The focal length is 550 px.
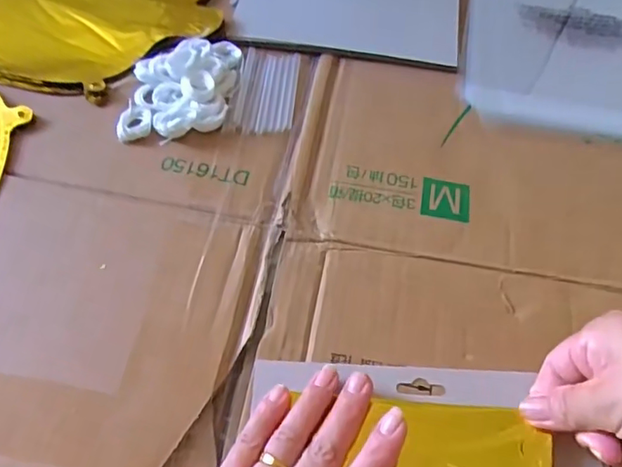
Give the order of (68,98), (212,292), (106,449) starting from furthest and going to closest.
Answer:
(68,98)
(212,292)
(106,449)

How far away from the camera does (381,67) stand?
459mm

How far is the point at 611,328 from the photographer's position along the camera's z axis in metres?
0.274

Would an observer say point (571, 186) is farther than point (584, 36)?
No

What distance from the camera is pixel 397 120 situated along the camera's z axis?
1.407ft

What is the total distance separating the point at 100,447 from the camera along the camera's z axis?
293 mm

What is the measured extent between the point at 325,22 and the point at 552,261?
0.918 feet

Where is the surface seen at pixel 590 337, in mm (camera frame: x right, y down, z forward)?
(142, 53, 280)

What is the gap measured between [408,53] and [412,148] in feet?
0.332

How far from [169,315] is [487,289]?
0.200 metres

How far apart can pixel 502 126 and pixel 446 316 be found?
169 millimetres

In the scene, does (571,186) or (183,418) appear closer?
(183,418)

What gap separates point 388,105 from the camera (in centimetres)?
43.7

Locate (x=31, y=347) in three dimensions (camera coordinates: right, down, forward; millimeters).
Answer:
(-160, 65, 316)

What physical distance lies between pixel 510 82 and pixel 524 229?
0.142m

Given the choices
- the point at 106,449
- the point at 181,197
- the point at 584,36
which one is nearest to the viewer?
the point at 106,449

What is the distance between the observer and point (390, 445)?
10.37 inches

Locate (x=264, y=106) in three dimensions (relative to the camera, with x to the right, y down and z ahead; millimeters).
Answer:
(-36, -100, 434)

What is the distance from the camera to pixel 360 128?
0.424 metres

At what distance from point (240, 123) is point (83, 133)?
11.9 centimetres

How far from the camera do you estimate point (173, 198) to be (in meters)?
0.387

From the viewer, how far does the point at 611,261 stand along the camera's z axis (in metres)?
0.362

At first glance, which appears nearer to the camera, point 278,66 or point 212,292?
point 212,292
